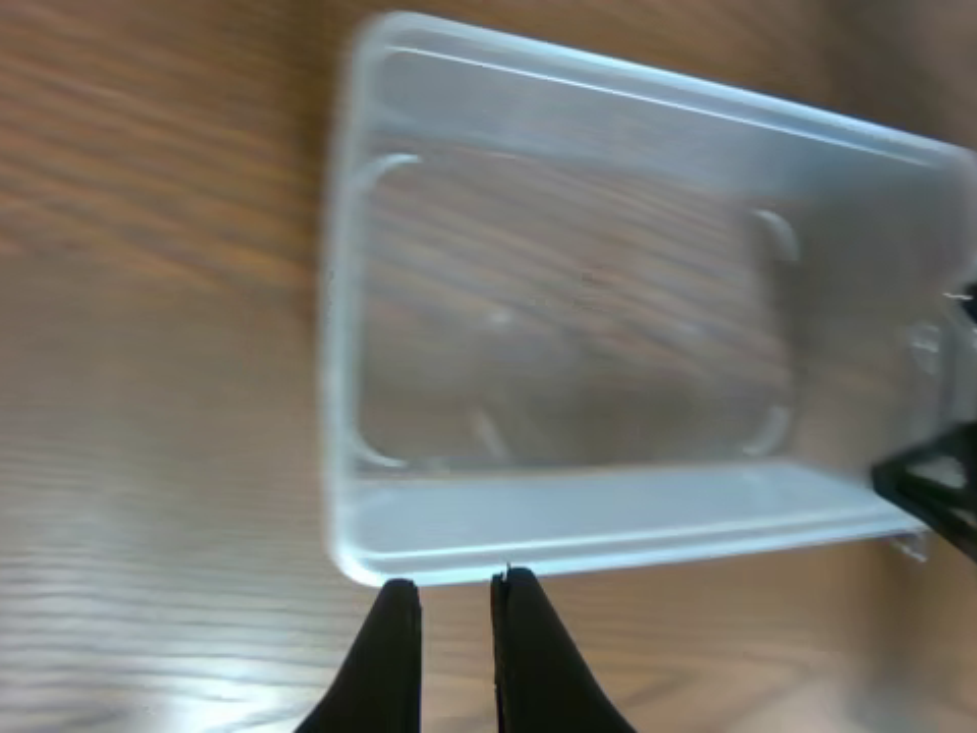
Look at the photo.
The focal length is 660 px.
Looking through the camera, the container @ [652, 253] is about thirty-seven centimetres away.
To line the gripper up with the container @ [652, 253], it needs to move nine centimetres to the right.
